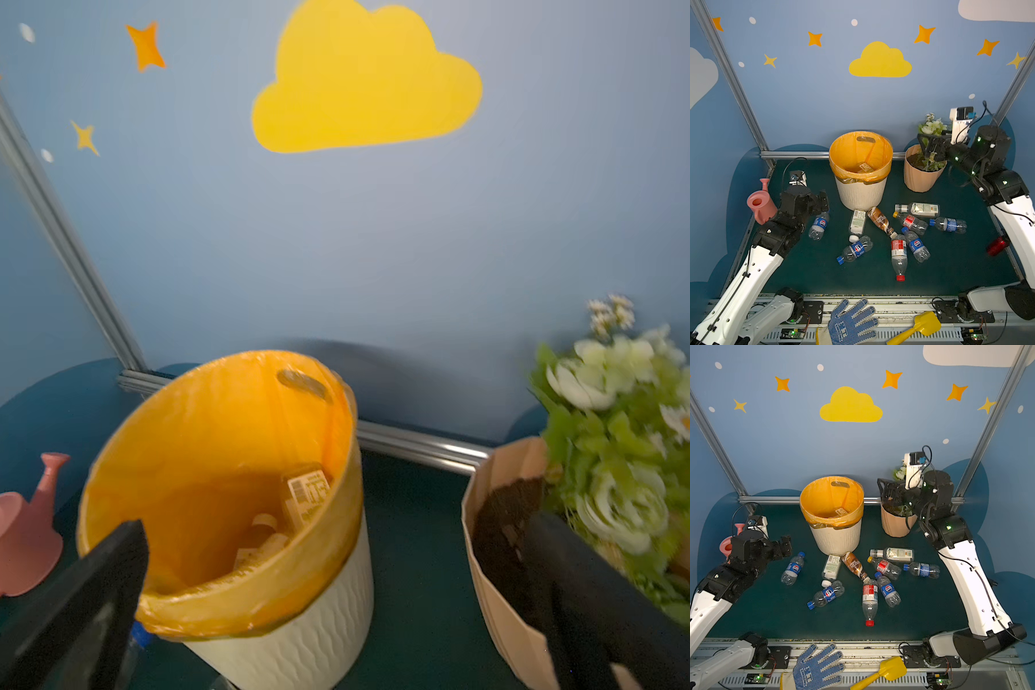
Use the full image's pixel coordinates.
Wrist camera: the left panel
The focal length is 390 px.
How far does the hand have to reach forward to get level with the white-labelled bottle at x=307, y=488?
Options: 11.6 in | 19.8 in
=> 11.6 in
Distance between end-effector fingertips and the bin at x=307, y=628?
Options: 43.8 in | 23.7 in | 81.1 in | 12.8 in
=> 12.8 in
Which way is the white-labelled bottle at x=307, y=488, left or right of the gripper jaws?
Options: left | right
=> left
